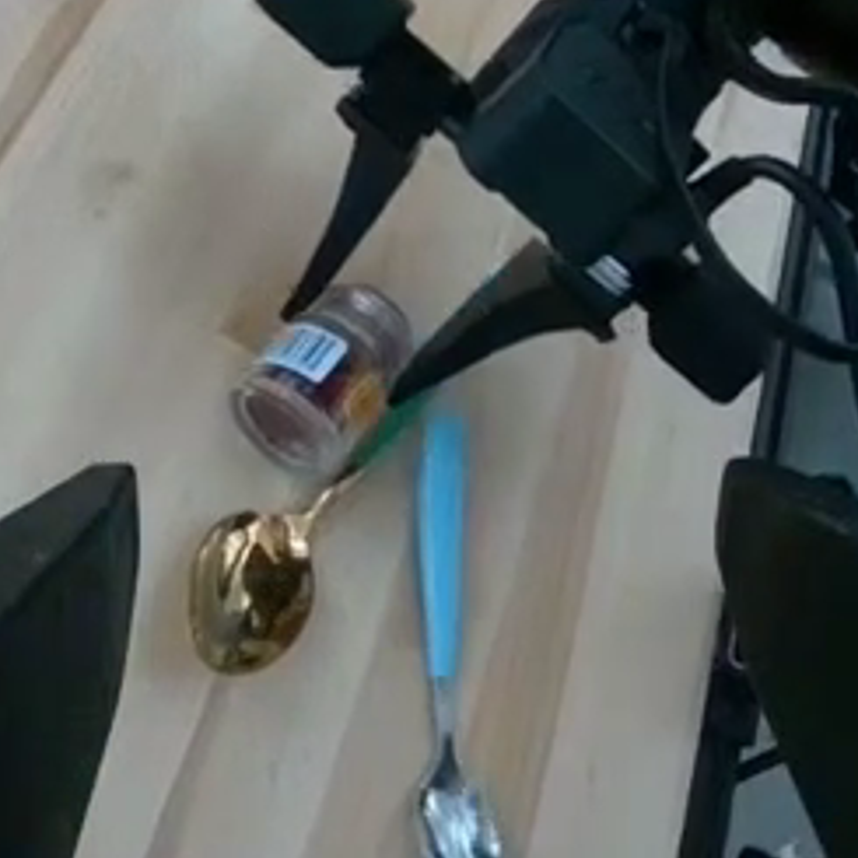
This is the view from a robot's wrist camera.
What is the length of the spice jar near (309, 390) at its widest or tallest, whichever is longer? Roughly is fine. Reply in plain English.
About 6 centimetres.
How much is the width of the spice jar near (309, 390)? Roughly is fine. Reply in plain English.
Maybe 4 centimetres.
